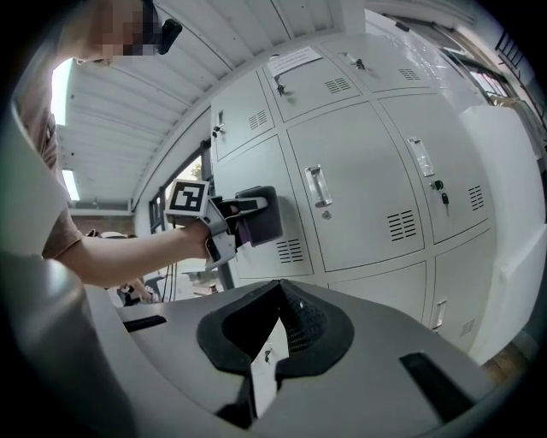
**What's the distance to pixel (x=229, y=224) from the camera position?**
23.5 centimetres from the camera.

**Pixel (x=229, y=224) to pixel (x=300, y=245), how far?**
Roughly 18.7 centimetres.

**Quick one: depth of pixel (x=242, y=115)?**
About 42.1 centimetres from the camera.

